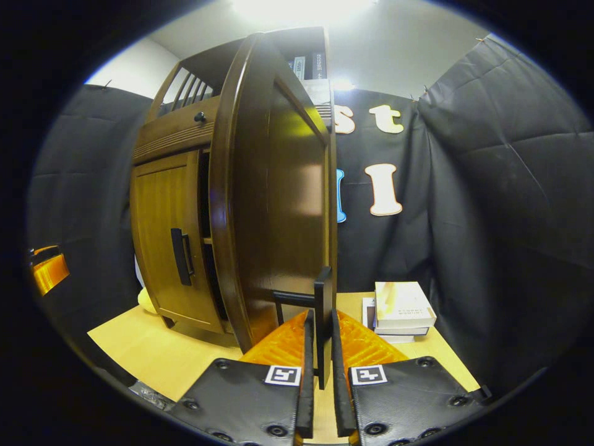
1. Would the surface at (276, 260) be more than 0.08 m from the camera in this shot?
Yes
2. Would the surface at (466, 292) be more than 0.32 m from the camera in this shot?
Yes
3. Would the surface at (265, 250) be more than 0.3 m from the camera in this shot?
No
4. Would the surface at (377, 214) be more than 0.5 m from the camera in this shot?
Yes
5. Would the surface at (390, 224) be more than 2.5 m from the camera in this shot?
No
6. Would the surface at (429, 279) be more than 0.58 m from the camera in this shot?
Yes
